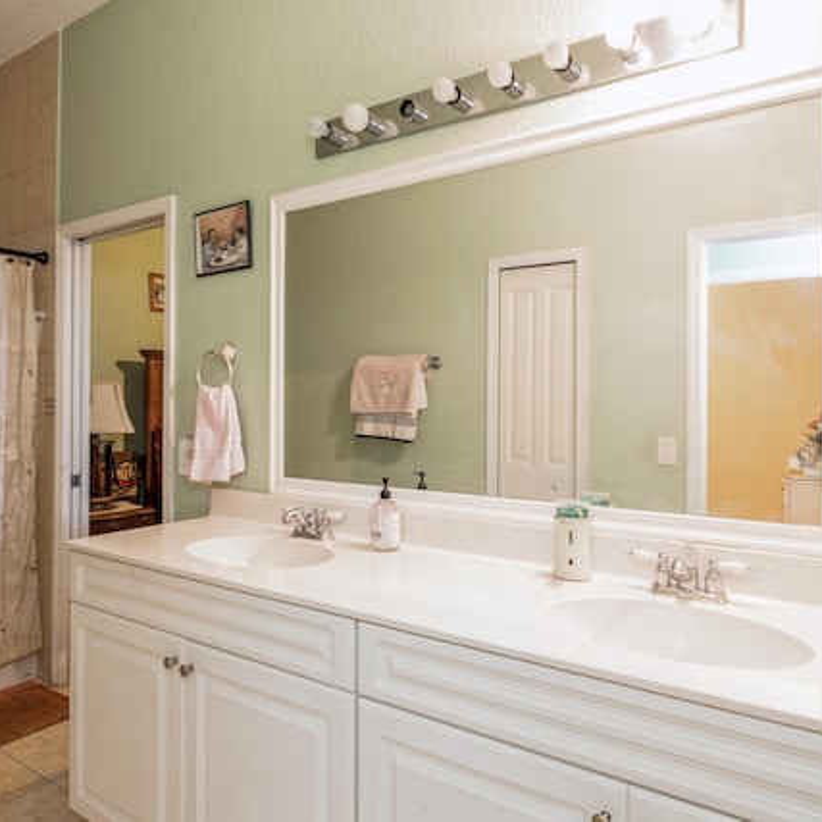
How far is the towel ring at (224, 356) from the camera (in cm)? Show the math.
Endpoints: (196, 363), (235, 363)
True size ≈ 12.9 cm
Size in the image = 235 - 196 = 39 px
Focal length ≈ 650 px
Distance = focal length * true size / size in the image = 650 * 12.9 / 39 = 215.0 cm
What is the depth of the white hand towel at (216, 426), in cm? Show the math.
Endpoints: (217, 385), (216, 482)
True size ≈ 30.9 cm
Size in the image = sqrt((217 - 216)^2 + (482 - 385)^2) = 97 px
Distance = focal length * true size / size in the image = 650 * 30.9 / 97 = 207.1 cm
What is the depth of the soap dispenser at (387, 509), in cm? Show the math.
Endpoints: (385, 476), (385, 550)
True size ≈ 19.0 cm
Size in the image = 550 - 476 = 74 px
Distance = focal length * true size / size in the image = 650 * 19.0 / 74 = 166.9 cm
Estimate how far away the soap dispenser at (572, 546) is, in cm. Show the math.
Endpoints: (572, 500), (572, 581)
True size ≈ 17.3 cm
Size in the image = 581 - 500 = 81 px
Distance = focal length * true size / size in the image = 650 * 17.3 / 81 = 138.8 cm
